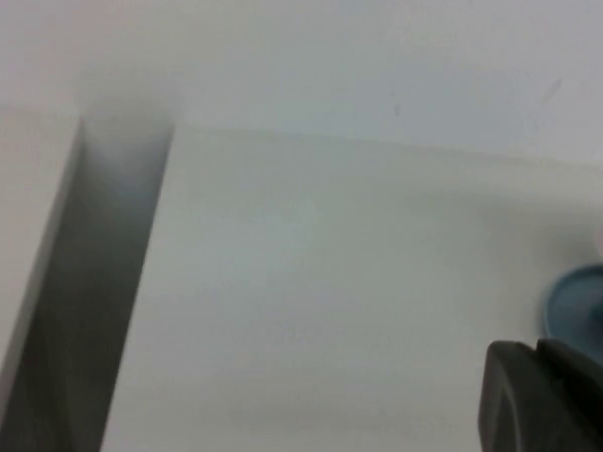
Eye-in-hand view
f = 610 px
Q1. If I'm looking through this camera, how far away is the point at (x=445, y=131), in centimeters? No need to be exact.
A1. 62 cm

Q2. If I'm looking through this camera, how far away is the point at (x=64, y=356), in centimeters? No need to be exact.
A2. 83 cm

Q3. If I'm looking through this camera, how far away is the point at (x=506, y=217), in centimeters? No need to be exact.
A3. 61 cm

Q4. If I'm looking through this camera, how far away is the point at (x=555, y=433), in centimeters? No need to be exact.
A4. 8 cm

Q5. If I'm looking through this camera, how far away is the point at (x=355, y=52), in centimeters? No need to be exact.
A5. 56 cm

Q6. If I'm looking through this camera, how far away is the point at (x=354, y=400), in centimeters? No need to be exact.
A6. 41 cm

